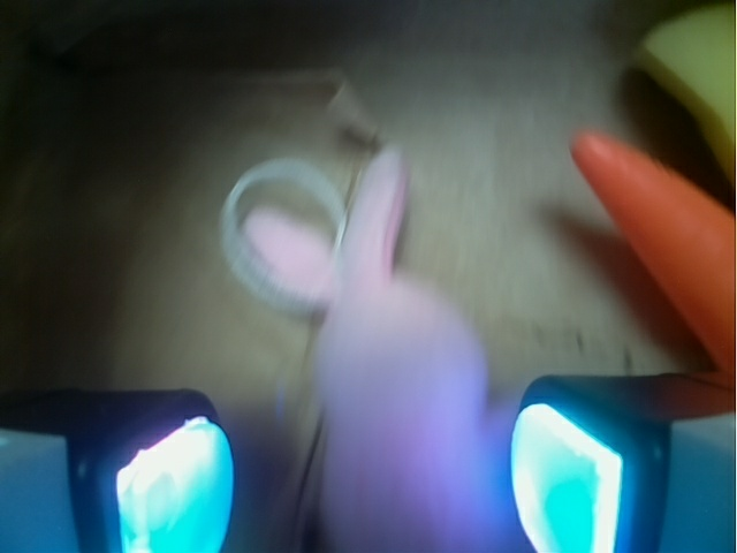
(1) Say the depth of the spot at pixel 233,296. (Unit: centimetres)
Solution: Its depth is about 10 centimetres.
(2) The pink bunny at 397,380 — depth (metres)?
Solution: Approximately 0.07 metres.
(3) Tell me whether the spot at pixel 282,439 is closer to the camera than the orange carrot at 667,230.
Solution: No.
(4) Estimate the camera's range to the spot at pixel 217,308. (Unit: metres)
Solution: It's about 0.10 metres away.
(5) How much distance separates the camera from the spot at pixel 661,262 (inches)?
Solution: About 3 inches from the camera.
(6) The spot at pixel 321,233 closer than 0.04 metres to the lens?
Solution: No.
